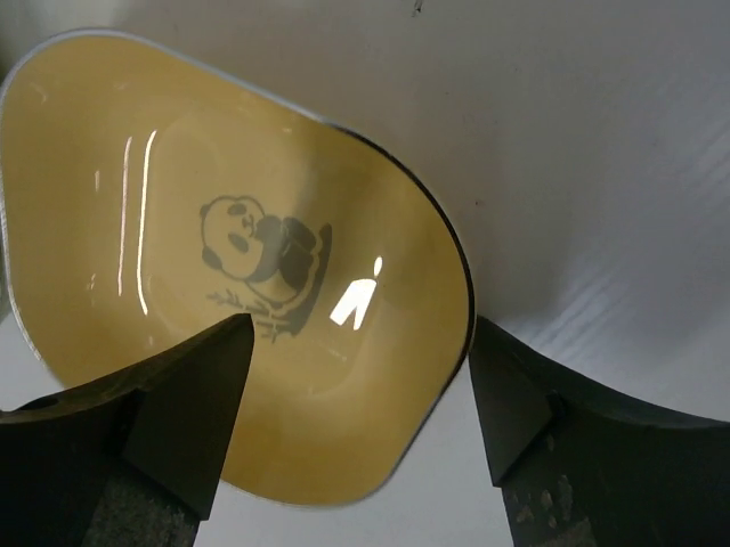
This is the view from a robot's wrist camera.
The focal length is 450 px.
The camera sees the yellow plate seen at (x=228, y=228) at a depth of one hundred sixty millimetres.
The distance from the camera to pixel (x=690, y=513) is forty-nine millimetres.
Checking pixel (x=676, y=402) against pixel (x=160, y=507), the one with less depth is pixel (x=160, y=507).
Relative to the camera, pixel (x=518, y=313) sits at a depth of one hundred forty-seven millimetres.
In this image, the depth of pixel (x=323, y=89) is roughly one hundred thirty-two millimetres.
